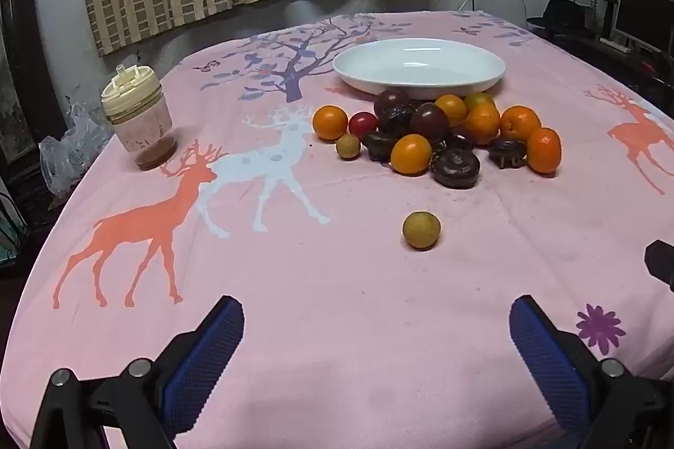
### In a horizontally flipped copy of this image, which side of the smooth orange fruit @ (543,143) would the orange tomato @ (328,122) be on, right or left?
right

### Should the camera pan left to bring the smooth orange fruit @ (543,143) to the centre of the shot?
no

